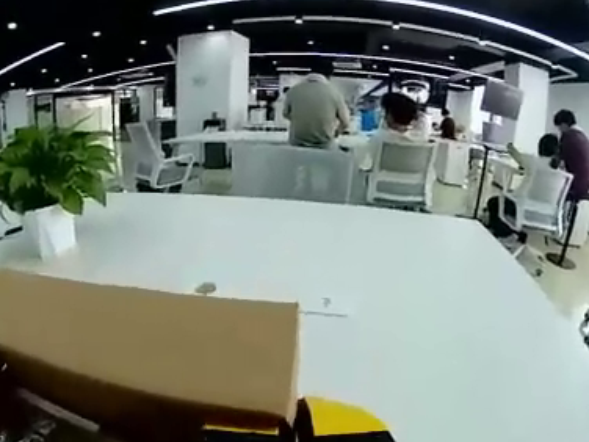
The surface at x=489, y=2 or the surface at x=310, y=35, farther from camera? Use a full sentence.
Between the surface at x=489, y=2 and the surface at x=310, y=35, the object deeper in the scene is the surface at x=310, y=35.
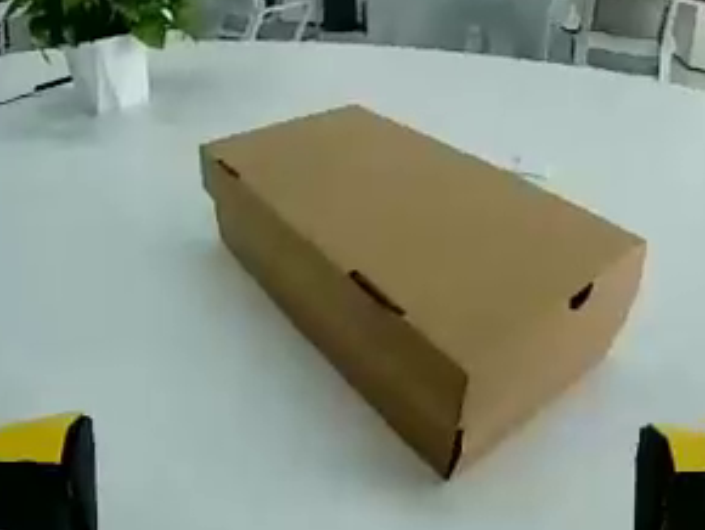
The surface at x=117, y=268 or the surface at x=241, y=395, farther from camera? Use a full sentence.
Between the surface at x=117, y=268 and the surface at x=241, y=395, the object deeper in the scene is the surface at x=117, y=268.
